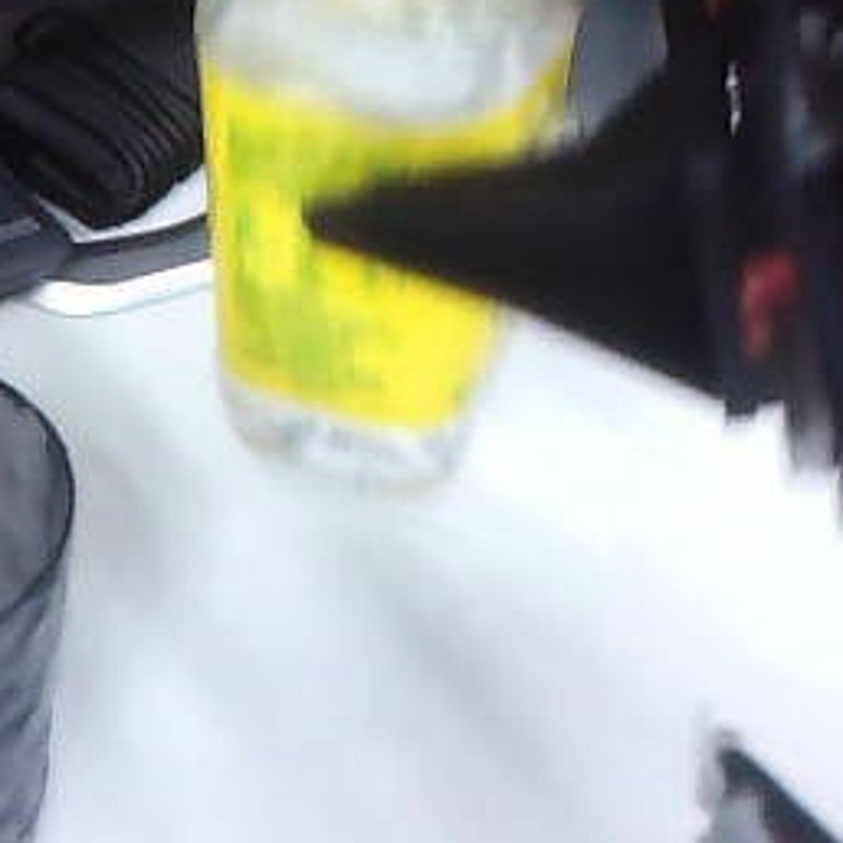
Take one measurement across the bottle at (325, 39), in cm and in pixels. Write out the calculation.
Actual size ~ 6.4 cm
Edge pixels: (199, 17), (560, 81)
Size in pixels = sqrt((560 - 199)**2 + (81 - 17)**2) = 367 px
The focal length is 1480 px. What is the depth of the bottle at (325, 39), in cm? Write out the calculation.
Depth = focal length * actual size / size in pixels = 1480 * 6.4 / 367 = 25.8 cm
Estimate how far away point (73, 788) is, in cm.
32.3
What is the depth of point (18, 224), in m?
0.438
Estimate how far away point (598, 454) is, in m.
0.429
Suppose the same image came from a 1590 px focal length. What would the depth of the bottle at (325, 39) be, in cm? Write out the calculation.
Depth = focal length * actual size / size in pixels = 1590 * 6.4 / 367 = 27.7 cm
